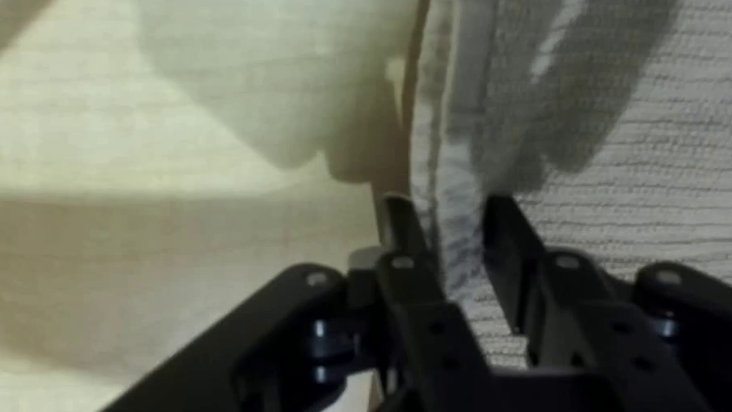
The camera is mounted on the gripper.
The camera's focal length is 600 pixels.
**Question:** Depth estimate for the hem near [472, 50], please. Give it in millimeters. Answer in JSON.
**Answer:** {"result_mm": 149}

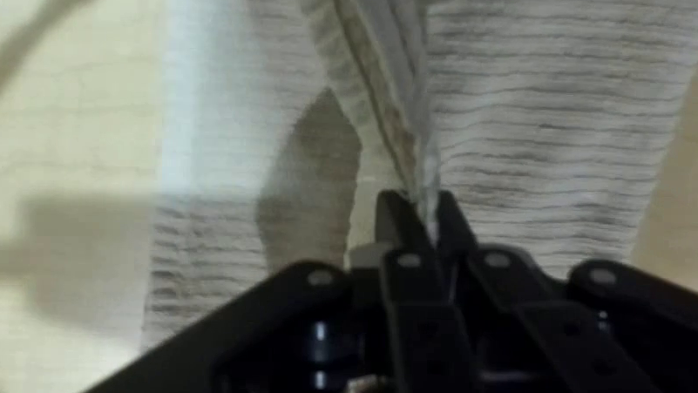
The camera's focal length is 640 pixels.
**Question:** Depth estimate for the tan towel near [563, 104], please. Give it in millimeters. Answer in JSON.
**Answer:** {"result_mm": 227}

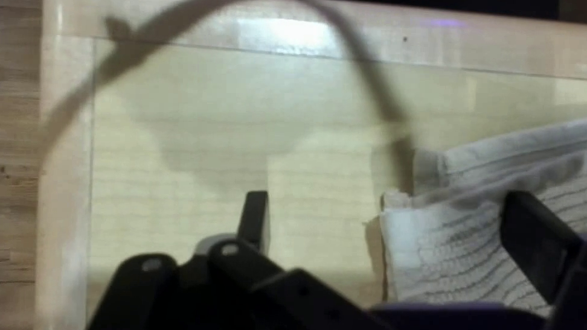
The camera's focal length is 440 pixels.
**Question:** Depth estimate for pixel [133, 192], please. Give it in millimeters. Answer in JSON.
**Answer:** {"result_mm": 167}

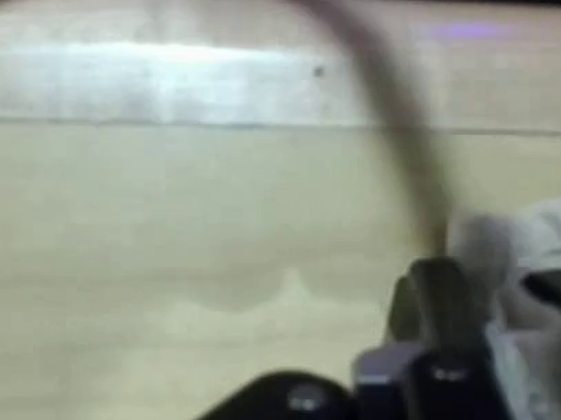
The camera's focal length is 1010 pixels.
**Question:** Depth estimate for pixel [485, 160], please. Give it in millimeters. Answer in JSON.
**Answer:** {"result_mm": 175}

